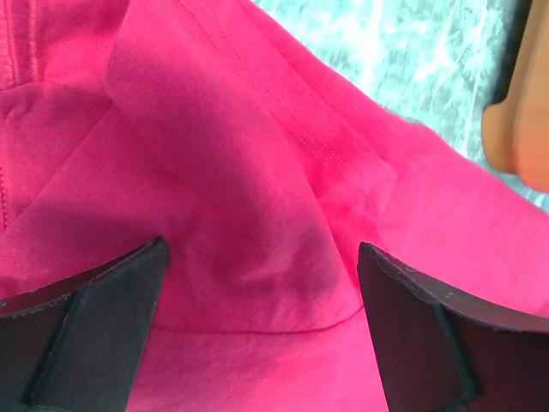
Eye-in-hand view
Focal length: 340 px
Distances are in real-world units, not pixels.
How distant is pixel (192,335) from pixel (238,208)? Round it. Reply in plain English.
Straight-line distance, pixel (238,208) to pixel (192,335): 6 cm.
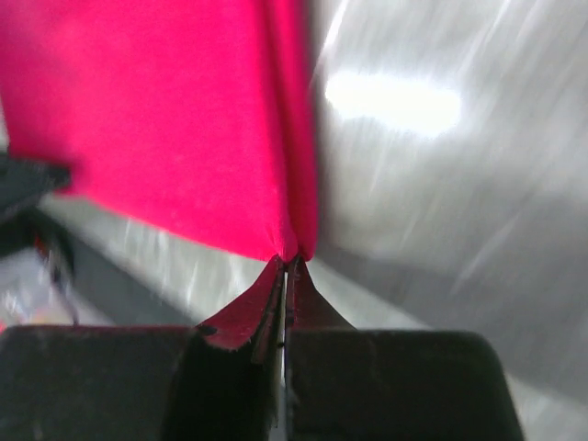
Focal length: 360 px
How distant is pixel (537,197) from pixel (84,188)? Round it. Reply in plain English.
Straight-line distance, pixel (84,188) to pixel (537,197): 26 cm.
